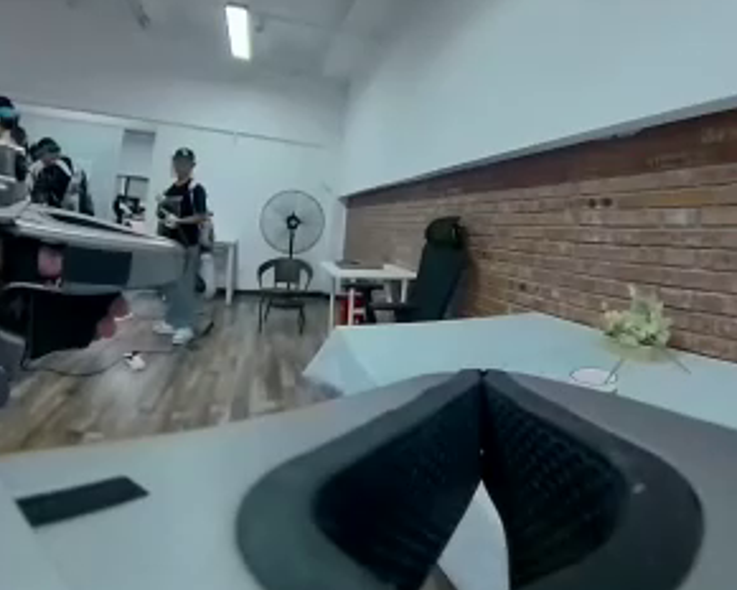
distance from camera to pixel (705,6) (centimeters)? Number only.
50.3
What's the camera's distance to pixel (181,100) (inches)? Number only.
181.8
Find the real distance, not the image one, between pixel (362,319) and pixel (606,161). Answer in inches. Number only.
69.0
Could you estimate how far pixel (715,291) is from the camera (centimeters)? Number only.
74.1
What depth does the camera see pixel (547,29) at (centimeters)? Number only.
110.2
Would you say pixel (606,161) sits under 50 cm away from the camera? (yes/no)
no
